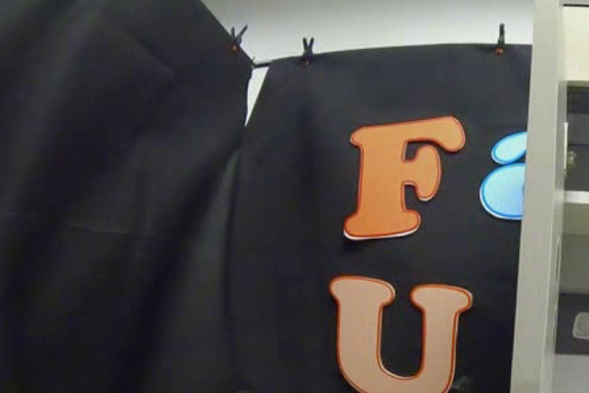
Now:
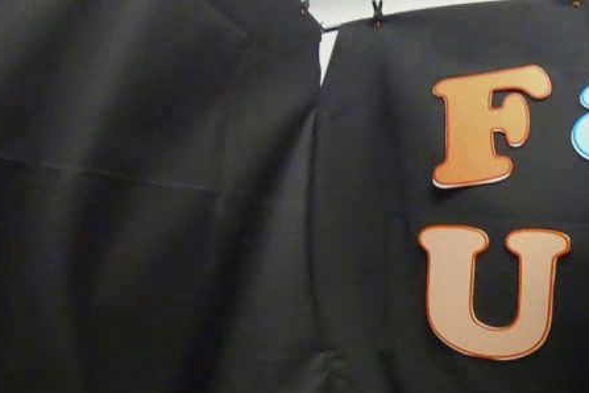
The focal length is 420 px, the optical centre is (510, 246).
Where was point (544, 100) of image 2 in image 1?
[457, 154]
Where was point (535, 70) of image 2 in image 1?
[451, 121]
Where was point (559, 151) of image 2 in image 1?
[467, 206]
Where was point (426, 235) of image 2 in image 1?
[336, 285]
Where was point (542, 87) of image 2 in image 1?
[455, 140]
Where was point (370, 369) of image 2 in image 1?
out of view
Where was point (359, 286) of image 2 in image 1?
[272, 330]
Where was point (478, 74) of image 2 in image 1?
[395, 123]
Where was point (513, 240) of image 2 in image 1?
[418, 294]
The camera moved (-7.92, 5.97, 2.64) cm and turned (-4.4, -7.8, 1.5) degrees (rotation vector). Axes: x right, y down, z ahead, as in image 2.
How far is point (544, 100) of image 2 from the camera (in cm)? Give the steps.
Same point in image 1: (457, 154)
Lens distortion: too large to triangulate
Depth by eye ≈ 83.7 cm
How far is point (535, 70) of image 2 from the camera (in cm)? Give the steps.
Same point in image 1: (451, 121)
Lens distortion: too large to triangulate
Depth by eye ≈ 85.0 cm
